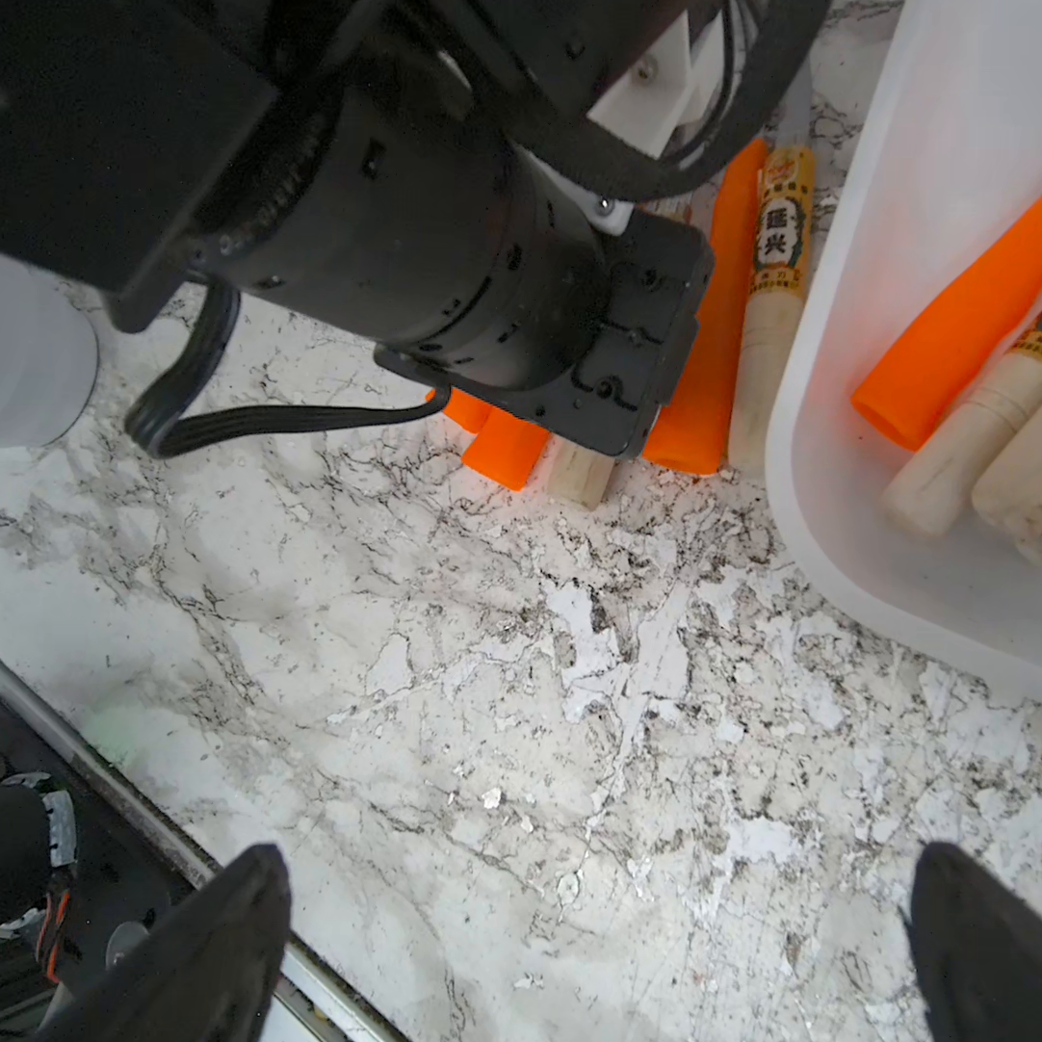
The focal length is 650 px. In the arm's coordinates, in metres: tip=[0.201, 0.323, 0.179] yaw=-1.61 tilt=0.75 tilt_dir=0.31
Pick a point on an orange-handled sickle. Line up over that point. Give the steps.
Orange-handled sickle: at (940, 353)
Spot straight below the gripper: (717, 757)
Error right in the image ≈ 0.091 m
Error up in the image ≈ 0.142 m
Image right, in the arm's axes = (cos(yaw), sin(yaw)) = (cos(-1.61), sin(-1.61)) = (-0.039, -0.999)
Image up, in the arm's axes = (-sin(yaw), cos(yaw)) = (0.999, -0.039)
Move = error right * image right + error up * image up = 0.091 * (-0.039, -0.999) + 0.142 * (0.999, -0.039) = (0.138, -0.096) m
New position = tip + move = (0.201, 0.323) + (0.138, -0.096) = (0.339, 0.227) m
Distance to move = sqrt(0.138^2 + (-0.096)^2) = 0.168 m
Already lined up (within 0.02 m)? 0.168 >= 0.02, so no
